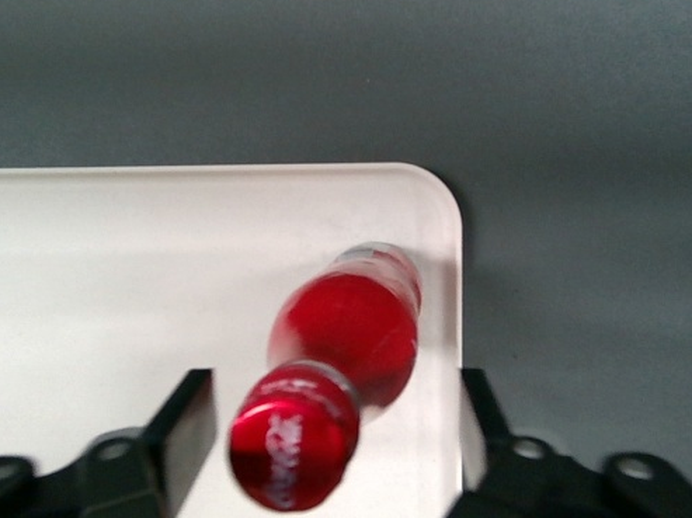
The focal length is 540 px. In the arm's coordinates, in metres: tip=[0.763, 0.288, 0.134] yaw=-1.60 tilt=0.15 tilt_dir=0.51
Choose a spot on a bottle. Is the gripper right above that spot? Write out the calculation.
Bottle: pixel (347, 339)
Going straight down, the gripper lands at: (328, 390)
Offset right in the image ≈ 0.006 m
Offset up in the image ≈ 0.015 m
Image right, in the arm's axes = (cos(yaw), sin(yaw)) = (cos(-1.60), sin(-1.60)) = (-0.029, -1.000)
Image up, in the arm's axes = (-sin(yaw), cos(yaw)) = (1.000, -0.029)
Move = offset right * image right + offset up * image up = 0.006 * (-0.029, -1.000) + 0.015 * (1.000, -0.029) = (0.015, -0.006) m
Target = tip + move = (0.763, 0.288) + (0.015, -0.006) = (0.778, 0.282) m
Length of the move = sqrt(0.015^2 + (-0.006)^2) = 0.016 m
Lined up (within 0.02 m)? 0.016 < 0.02, so yes
